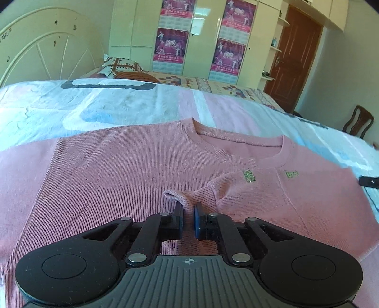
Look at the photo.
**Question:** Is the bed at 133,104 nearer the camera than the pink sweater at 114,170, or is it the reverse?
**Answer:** The pink sweater.

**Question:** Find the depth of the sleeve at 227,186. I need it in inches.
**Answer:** About 7.1 in.

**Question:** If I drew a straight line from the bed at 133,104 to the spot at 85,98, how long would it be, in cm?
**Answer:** About 10.8 cm.

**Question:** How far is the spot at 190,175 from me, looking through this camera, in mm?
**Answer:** About 191 mm.

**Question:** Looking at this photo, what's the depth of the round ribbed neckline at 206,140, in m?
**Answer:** About 0.251 m.

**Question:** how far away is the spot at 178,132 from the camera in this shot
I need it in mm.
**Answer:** About 245 mm.

